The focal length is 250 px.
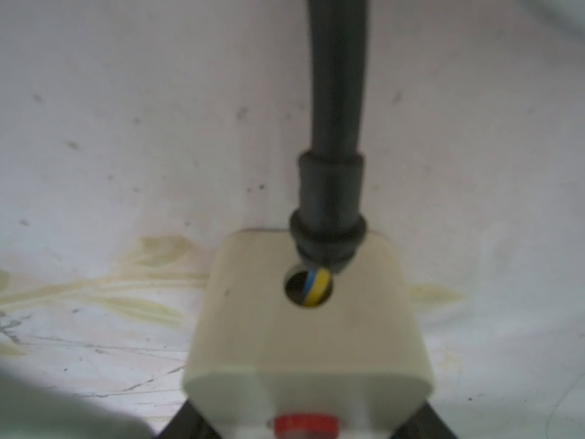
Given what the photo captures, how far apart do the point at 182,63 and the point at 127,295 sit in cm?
7.1

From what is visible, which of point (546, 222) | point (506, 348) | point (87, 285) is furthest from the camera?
point (506, 348)

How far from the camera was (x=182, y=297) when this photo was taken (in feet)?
0.267

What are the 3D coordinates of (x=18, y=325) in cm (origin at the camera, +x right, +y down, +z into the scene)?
(-10.0, 3.6, 9.6)

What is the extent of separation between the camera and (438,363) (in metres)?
0.110

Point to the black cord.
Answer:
[331, 114]

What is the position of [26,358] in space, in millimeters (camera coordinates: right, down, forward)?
(-117, 57, 116)

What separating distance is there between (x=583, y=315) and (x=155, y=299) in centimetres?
14.7

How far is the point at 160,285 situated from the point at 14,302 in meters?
0.051

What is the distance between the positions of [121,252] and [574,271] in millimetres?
127

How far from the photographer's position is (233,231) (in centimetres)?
6.2

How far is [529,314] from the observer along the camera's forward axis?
0.082m

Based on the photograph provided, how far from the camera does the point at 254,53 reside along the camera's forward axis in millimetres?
38

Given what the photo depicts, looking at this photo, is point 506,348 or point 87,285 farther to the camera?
point 506,348

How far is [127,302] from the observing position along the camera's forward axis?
0.275 feet

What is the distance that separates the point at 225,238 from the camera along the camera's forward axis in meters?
0.064

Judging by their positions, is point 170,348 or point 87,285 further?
point 170,348

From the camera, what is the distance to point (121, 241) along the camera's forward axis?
0.065m
